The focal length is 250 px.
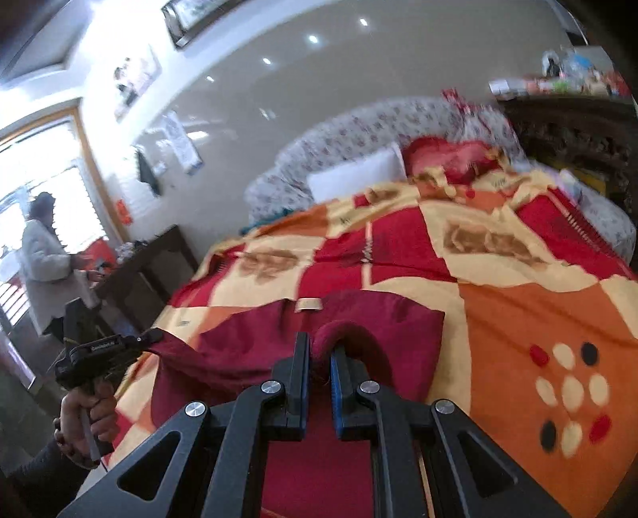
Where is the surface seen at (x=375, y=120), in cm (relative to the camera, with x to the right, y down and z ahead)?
(25.4, -64.2, 85.2)

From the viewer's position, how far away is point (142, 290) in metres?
2.13

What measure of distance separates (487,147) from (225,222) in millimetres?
1641

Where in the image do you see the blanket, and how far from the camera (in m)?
(518, 303), 0.225 m

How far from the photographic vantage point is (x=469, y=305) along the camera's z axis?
0.841 ft

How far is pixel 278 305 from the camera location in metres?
0.43

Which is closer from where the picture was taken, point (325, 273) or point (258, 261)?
point (325, 273)

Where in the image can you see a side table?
(152, 267)

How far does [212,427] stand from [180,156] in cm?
192.9

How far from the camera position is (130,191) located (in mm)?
1762

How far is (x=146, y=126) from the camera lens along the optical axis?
1364 mm

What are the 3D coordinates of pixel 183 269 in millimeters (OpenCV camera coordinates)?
(-1197, -43, 2002)

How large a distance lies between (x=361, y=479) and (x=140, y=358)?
2.028 ft

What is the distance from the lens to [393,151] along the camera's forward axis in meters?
0.82

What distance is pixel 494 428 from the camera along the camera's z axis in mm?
141

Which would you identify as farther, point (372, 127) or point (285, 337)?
point (372, 127)

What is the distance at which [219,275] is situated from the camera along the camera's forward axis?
65.9 cm

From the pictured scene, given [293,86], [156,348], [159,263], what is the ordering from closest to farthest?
1. [156,348]
2. [293,86]
3. [159,263]

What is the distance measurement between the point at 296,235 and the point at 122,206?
2371 millimetres

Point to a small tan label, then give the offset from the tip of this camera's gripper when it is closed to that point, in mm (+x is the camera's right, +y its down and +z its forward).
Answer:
(309, 305), offset (-9, 13, 257)
